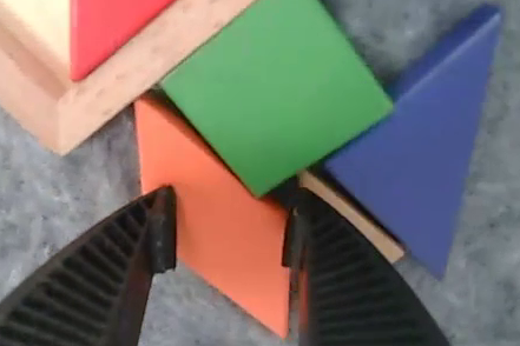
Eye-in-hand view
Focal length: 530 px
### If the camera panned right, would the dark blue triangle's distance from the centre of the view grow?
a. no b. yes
a. no

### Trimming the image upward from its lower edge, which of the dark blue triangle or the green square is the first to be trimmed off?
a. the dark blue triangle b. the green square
a. the dark blue triangle

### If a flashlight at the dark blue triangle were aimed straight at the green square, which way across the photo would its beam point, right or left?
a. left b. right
a. left

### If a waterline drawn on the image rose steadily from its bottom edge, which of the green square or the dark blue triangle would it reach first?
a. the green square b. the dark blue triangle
b. the dark blue triangle

